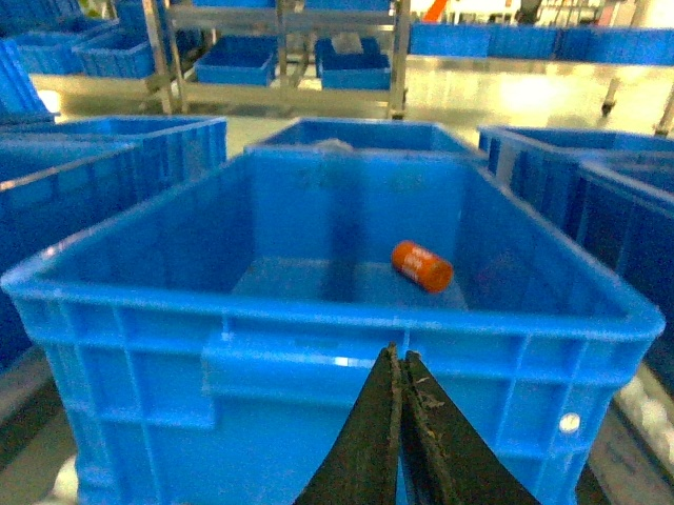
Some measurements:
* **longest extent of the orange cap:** 0.087 meters
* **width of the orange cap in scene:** 0.046 meters
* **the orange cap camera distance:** 0.545 meters
